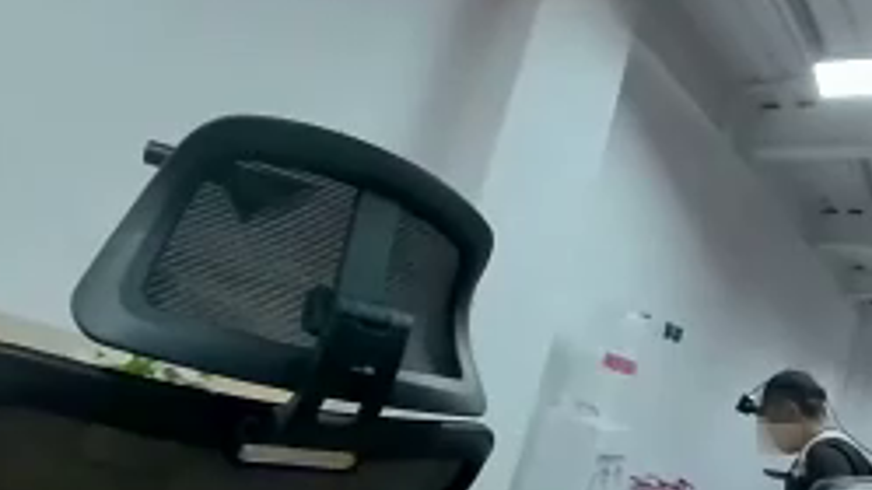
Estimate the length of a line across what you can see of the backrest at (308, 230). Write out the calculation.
Actual size ~ 18.3 cm
Edges: (270, 388), (333, 133)
Apparent size = sqrt((333 - 270)**2 + (388 - 133)**2) = 263 px
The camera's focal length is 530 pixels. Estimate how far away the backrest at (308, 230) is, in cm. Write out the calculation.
Depth = focal length * actual size / apparent size = 530 * 18.3 / 263 = 36.9 cm
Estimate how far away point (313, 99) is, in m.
1.476
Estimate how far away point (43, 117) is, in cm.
102.6
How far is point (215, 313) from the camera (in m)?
0.333
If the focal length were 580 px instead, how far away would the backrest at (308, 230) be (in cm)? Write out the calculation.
Depth = focal length * actual size / apparent size = 580 * 18.3 / 263 = 40.4 cm
